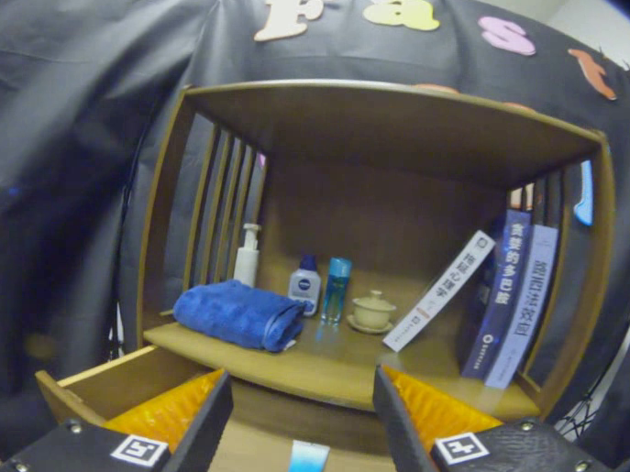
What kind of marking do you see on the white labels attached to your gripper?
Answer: They have black-and-white square marker patterns, like fiducial tags.
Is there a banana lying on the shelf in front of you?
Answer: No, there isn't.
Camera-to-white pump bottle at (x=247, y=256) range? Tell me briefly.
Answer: 575 millimetres, roughly.
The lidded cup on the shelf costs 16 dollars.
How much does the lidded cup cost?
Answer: 16 dollars.
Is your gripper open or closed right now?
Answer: It's open.
